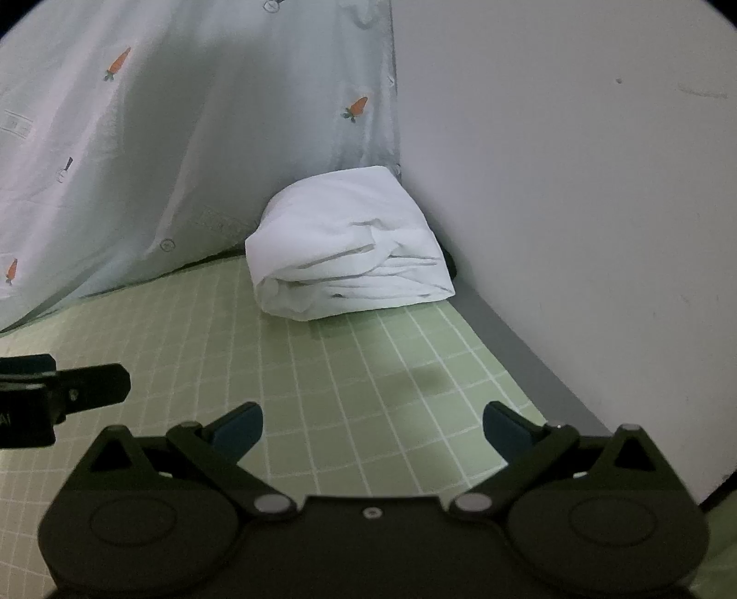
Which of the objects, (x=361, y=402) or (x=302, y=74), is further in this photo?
(x=302, y=74)

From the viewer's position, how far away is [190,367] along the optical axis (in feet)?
1.147

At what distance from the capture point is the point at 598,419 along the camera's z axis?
10.06 inches

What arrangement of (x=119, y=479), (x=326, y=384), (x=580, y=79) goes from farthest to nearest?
(x=326, y=384)
(x=580, y=79)
(x=119, y=479)

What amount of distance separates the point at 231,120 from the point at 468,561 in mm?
571

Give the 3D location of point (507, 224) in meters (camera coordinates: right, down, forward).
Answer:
(0.146, -0.107, 0.350)

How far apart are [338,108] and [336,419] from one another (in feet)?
1.542

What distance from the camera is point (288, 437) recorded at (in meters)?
0.272

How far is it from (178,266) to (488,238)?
508mm

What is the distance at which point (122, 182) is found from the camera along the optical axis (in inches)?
16.12

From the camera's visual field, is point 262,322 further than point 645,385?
Yes

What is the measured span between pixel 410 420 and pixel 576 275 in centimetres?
20.1

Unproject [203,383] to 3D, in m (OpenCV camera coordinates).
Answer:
(-0.184, 0.068, 0.329)

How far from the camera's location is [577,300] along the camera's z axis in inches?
10.99

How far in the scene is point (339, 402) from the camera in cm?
30.4

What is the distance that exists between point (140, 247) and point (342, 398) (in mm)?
463

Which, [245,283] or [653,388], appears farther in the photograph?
[245,283]

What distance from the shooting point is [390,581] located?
39 millimetres

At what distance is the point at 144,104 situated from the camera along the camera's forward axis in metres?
0.359

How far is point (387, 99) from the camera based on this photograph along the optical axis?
1.616 ft

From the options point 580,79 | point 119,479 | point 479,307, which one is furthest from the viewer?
point 479,307

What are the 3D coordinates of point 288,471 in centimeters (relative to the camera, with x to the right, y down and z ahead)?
(-6.8, 11.8, 24.2)

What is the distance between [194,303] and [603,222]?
1.716 feet
